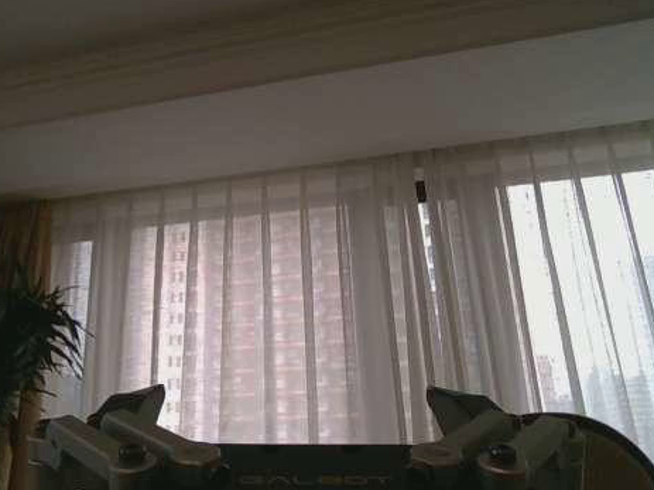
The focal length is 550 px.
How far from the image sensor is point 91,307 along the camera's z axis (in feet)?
8.916

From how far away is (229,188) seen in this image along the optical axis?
2809 millimetres

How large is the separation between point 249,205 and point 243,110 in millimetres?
731

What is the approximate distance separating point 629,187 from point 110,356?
249.9cm

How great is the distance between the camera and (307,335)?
249.0 centimetres

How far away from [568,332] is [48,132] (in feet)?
7.465

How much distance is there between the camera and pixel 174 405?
240.0 centimetres

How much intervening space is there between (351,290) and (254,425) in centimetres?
74.5

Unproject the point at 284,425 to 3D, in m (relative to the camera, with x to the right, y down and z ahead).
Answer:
(-0.185, 0.789, 2.374)

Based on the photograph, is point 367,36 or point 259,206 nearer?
point 367,36

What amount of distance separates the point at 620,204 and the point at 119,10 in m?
2.178

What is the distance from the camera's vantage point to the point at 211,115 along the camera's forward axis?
2.121 meters

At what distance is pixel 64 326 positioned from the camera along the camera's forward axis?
213.0 centimetres

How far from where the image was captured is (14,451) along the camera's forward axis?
2.394m

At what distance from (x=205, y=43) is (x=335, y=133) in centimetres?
64.1

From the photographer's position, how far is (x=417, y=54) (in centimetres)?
189.8

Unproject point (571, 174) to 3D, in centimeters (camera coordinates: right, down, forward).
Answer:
(108.9, -31.5, 260.9)

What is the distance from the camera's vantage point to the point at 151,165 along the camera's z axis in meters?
2.496

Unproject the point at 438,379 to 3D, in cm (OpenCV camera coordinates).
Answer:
(46.1, 56.1, 234.2)

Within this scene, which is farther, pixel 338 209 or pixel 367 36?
pixel 338 209
